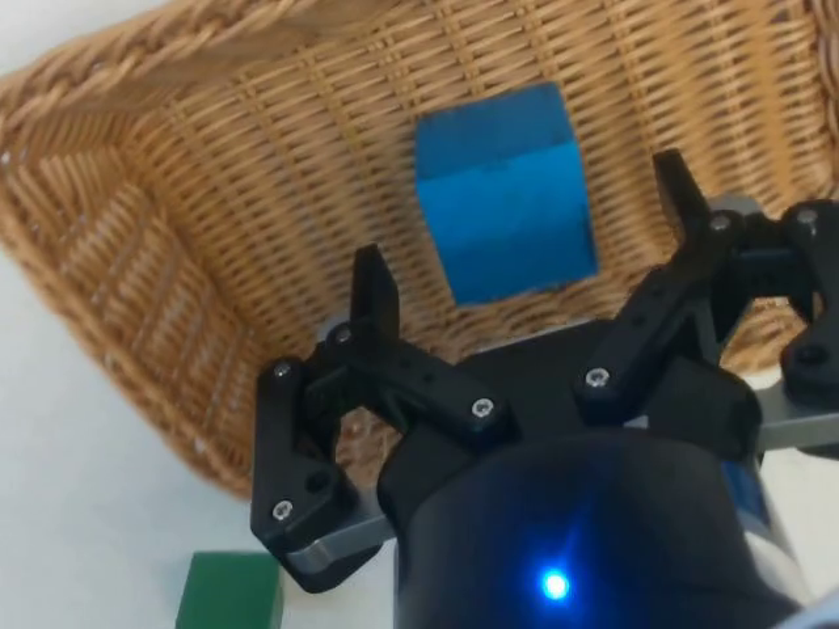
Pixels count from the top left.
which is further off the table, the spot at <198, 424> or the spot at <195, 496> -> It's the spot at <198, 424>.
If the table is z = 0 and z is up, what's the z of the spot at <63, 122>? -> Its height is 4.2 cm.
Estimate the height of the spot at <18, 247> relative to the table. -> It's 6.2 cm up.
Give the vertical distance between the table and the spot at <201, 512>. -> It's 0.0 cm up.
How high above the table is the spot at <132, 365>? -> It's 6.2 cm up.
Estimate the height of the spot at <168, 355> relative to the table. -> It's 4.8 cm up.
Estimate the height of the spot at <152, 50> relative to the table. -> Its height is 5.3 cm.
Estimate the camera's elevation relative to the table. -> The camera is at 28.2 cm.
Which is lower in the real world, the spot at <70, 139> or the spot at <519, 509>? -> The spot at <70, 139> is lower.
